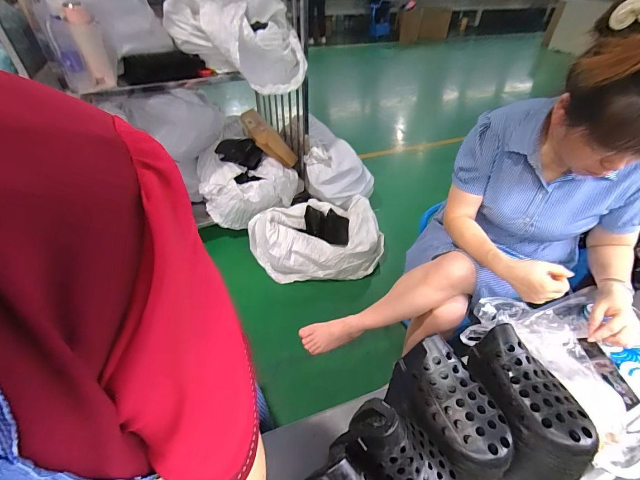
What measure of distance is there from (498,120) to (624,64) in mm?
242

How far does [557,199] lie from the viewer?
2.228 ft

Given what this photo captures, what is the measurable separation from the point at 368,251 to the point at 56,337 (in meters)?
1.456

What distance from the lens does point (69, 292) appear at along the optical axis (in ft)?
0.448

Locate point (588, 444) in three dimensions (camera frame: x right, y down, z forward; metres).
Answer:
(0.284, 0.215, 0.341)

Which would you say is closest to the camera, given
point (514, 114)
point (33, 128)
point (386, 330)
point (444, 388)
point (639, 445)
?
point (33, 128)

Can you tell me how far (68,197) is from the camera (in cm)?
13.1

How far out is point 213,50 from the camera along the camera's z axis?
1.302 meters

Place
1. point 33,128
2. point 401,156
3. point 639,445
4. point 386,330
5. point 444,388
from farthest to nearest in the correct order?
point 401,156, point 386,330, point 639,445, point 444,388, point 33,128

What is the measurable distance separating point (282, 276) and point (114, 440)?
4.706 feet

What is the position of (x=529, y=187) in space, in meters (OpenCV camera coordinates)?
(0.449, -0.113, 0.692)

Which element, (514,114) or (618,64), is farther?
(514,114)

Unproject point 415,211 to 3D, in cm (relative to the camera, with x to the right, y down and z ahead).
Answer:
(55.6, -16.4, 187.9)

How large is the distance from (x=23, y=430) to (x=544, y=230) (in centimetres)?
86.3

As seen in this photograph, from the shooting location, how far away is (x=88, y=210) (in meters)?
0.135

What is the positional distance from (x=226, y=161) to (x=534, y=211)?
1.372 m

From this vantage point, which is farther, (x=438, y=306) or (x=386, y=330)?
(x=386, y=330)

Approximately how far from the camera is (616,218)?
2.214ft

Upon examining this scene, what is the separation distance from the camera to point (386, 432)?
12.65 inches

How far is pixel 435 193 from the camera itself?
193.6 centimetres

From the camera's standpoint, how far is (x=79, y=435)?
154mm

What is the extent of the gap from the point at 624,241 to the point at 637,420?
379 mm

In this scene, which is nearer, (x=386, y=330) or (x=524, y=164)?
(x=524, y=164)
